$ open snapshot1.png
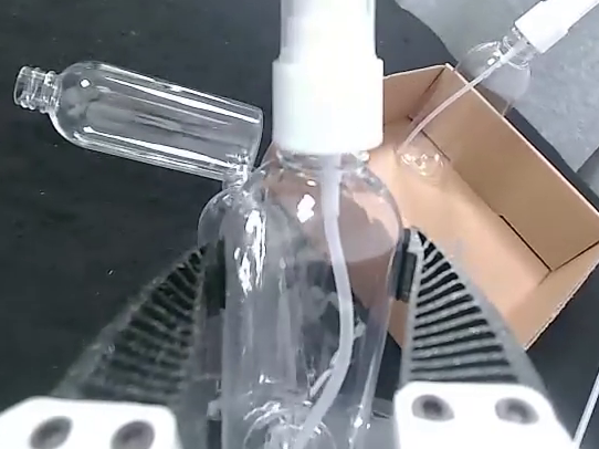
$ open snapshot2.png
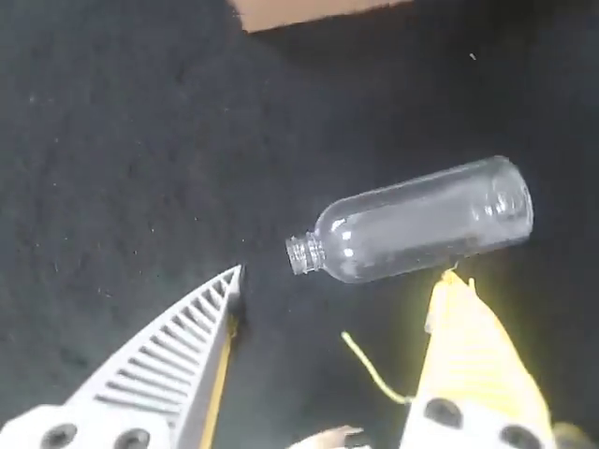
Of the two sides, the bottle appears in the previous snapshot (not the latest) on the left.
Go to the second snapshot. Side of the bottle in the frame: right.
